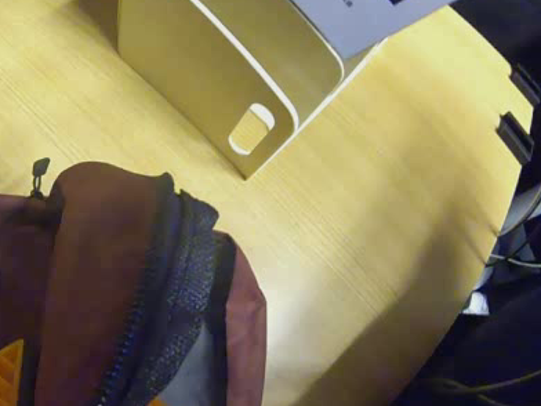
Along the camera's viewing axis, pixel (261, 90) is 35.4 centimetres out.
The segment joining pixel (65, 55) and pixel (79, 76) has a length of 3.6 centimetres.
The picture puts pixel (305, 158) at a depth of 50.8 centimetres.
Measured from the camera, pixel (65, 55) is 42.8 centimetres away.
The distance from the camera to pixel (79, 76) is 42.7 centimetres.
